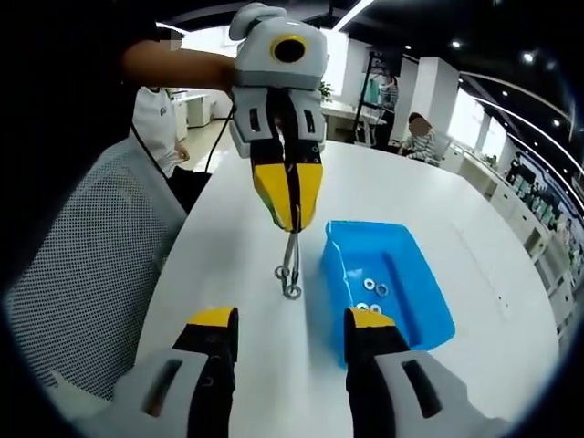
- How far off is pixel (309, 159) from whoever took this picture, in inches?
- Close to 5.4 in.
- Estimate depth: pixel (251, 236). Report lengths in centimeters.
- Roughly 26.6 cm from the viewpoint.
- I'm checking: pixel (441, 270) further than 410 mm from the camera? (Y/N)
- N
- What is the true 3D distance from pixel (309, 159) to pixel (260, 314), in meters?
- Looks like 0.156 m.
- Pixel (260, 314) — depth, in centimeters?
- Looks like 18.3 cm.
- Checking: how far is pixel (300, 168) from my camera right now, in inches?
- I'd estimate 5.3 in.
